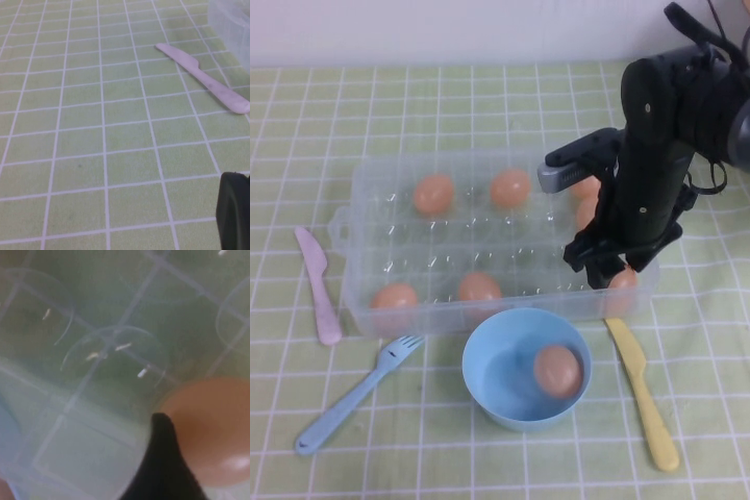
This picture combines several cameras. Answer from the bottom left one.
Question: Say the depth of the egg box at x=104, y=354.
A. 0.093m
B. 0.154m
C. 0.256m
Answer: B. 0.154m

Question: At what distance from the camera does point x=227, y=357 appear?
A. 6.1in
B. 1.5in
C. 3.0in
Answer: A. 6.1in

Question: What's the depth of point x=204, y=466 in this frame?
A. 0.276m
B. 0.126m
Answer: B. 0.126m

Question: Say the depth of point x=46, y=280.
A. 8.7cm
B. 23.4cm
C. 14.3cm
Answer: C. 14.3cm

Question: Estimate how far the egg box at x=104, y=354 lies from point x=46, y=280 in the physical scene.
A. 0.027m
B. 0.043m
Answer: B. 0.043m

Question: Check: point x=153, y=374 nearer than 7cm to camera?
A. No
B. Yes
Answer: A. No

